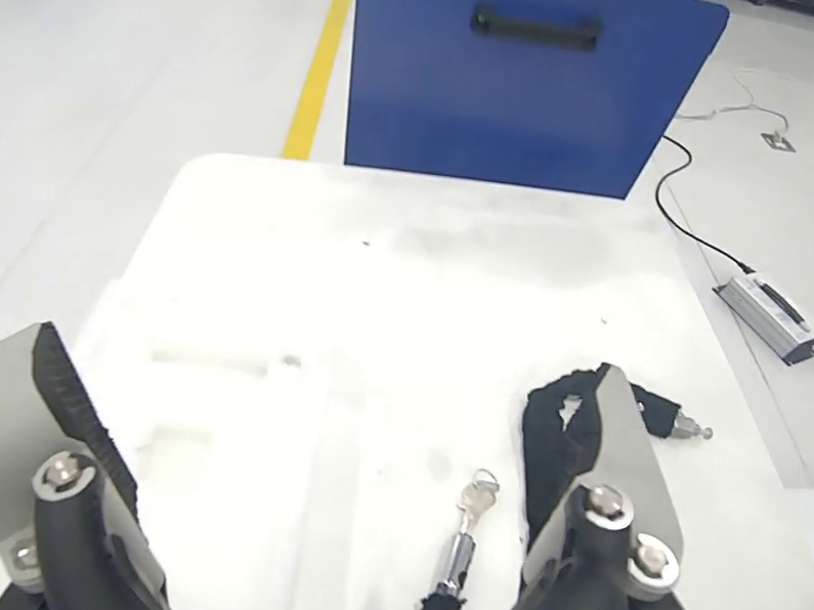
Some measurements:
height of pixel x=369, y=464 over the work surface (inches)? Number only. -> 0.0
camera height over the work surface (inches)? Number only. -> 13.9
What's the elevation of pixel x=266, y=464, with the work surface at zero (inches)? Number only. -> 1.3
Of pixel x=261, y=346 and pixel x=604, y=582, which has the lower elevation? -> pixel x=261, y=346
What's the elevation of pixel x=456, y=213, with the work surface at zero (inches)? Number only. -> 0.0
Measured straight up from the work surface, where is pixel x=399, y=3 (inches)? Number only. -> 6.6
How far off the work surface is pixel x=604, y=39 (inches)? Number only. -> 6.4
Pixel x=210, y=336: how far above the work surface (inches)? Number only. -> 1.3
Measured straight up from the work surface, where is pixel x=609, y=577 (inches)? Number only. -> 10.8
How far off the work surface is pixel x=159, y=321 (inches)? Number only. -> 1.3
